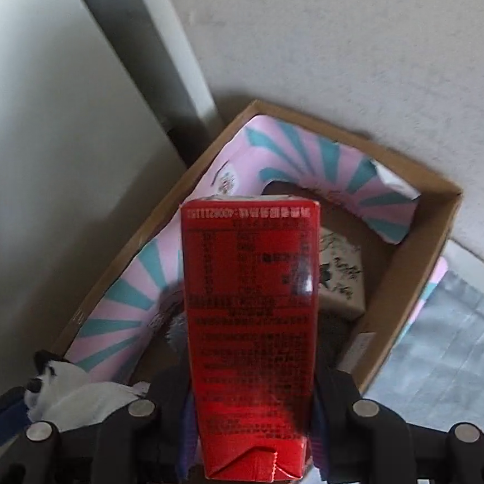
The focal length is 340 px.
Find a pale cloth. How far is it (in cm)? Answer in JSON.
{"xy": [462, 378], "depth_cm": 23.1}
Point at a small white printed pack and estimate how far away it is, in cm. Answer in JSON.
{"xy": [342, 277], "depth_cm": 24.7}
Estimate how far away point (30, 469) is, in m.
0.049
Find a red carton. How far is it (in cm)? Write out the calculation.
Position in the image: (250, 322)
Edge pixels: (188, 340), (316, 340)
Size in pixels = 316 - 188 = 128 px
Actual size ≈ 3.1 cm
Distance from the camera = focal length * actual size / size in pixels = 340 * 3.1 / 128 = 8.2 cm
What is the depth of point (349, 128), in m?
0.212
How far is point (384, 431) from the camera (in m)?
0.064
